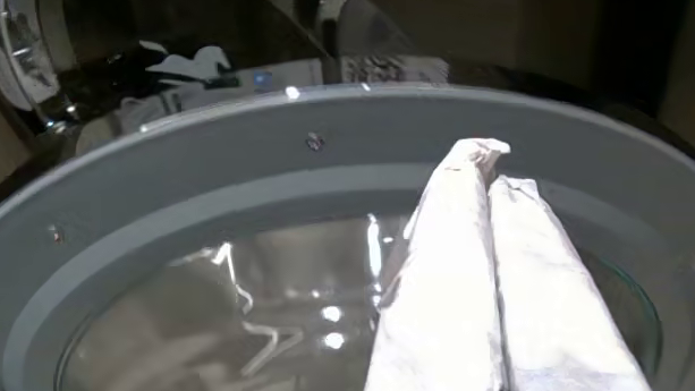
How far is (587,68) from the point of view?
0.454 metres

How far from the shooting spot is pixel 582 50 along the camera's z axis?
444 mm

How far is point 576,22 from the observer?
0.429 meters

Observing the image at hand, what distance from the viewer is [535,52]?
17.73 inches

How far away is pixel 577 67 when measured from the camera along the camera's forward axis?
0.454 m

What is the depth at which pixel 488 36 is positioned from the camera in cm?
45.3

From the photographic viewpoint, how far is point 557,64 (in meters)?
0.453
